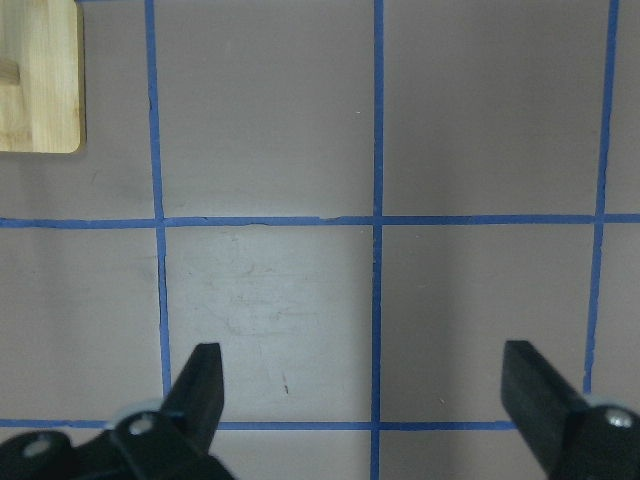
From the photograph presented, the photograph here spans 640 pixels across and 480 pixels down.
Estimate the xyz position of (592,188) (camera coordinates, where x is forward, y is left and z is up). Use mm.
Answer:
(502, -293, 58)

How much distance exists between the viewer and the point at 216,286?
0.514 meters

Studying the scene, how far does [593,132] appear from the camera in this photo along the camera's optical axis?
499 mm

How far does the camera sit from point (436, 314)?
51.2 centimetres

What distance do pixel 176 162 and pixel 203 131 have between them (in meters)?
0.045

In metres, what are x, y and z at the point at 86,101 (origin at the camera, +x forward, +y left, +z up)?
(0.504, 0.257, 0.153)

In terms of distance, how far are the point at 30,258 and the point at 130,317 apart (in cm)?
12.9

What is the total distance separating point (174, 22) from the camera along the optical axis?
49.7cm

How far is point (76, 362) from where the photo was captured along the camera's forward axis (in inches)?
20.56

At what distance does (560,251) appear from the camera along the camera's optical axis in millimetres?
507

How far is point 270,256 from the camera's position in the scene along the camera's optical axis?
1.678 feet

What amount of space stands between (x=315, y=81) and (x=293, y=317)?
0.847 feet

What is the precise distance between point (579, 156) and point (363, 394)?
35.1cm

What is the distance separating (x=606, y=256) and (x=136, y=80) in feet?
1.792

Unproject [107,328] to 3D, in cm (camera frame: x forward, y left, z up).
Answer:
(51.9, 24.1, -9.7)

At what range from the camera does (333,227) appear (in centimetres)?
50.8

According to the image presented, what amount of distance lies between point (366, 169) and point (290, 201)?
0.090 meters

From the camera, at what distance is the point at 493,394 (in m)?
0.517
